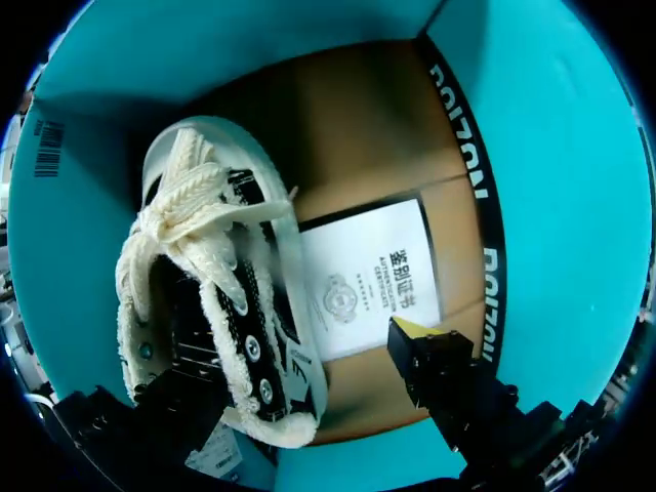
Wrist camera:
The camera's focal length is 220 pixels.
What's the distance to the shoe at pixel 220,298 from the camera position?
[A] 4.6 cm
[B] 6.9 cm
B
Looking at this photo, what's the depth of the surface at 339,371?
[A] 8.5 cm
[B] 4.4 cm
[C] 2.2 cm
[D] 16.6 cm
D
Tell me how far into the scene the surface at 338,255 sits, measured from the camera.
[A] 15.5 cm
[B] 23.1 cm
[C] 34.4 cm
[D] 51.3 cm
A
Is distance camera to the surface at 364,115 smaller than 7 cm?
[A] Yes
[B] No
B
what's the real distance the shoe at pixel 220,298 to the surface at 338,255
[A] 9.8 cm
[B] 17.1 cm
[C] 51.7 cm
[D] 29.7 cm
A
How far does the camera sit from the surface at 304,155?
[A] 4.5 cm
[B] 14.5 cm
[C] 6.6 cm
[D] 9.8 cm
B
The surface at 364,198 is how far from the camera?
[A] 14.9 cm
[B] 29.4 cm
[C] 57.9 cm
A
